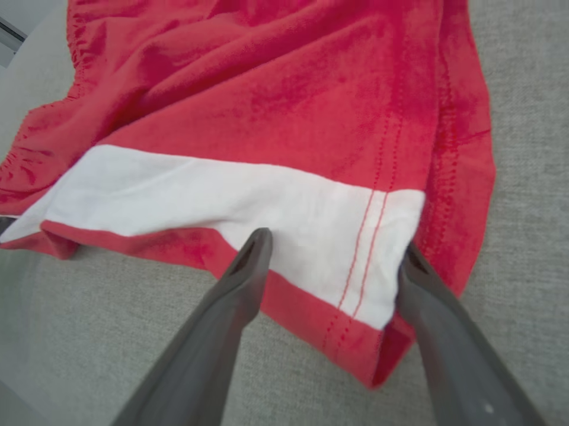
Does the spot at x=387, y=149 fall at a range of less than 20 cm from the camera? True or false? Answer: True
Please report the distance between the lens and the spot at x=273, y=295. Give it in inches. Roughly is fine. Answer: The spot at x=273, y=295 appears at a camera distance of 4 in.
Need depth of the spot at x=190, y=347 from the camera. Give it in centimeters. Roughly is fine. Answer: The camera sees the spot at x=190, y=347 at a depth of 7 cm.
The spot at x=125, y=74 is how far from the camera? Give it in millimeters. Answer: The spot at x=125, y=74 sits 142 mm from the camera.
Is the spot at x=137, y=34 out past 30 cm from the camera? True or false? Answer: False
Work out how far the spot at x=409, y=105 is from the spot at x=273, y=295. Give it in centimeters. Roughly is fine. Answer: Measured point to point, the spot at x=409, y=105 and the spot at x=273, y=295 are 9 cm apart.
